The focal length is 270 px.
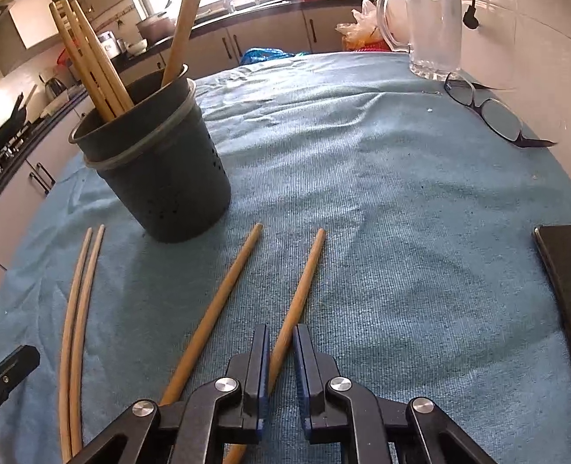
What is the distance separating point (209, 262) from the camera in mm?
163

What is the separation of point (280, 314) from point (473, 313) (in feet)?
0.341

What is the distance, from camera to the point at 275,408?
10.3cm

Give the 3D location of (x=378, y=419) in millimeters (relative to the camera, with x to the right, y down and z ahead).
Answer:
(26, 49, 56)

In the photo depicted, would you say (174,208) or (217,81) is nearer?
(174,208)

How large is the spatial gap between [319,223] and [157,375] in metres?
0.132

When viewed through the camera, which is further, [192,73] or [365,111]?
[192,73]

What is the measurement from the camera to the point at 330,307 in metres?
0.130

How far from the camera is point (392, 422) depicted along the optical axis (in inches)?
2.29

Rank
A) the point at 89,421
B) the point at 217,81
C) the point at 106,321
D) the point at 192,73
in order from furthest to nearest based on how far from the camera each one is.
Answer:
the point at 192,73 → the point at 217,81 → the point at 106,321 → the point at 89,421

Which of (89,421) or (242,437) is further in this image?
(89,421)

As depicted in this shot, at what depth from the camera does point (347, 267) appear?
142 millimetres

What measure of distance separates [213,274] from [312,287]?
0.060m

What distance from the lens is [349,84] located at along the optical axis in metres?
0.298

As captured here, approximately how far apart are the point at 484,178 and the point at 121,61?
1.752 metres

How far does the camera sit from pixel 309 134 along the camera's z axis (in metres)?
0.230

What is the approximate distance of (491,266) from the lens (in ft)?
0.404

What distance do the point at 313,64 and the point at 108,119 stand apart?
0.343 m

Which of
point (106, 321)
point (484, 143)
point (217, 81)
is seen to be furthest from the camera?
point (217, 81)

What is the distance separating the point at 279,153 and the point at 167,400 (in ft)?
0.645

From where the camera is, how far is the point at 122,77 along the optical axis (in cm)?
112.4

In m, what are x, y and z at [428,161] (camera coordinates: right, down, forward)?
(0.111, -0.058, 0.185)

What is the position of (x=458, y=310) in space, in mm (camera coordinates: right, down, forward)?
(91, 38, 115)
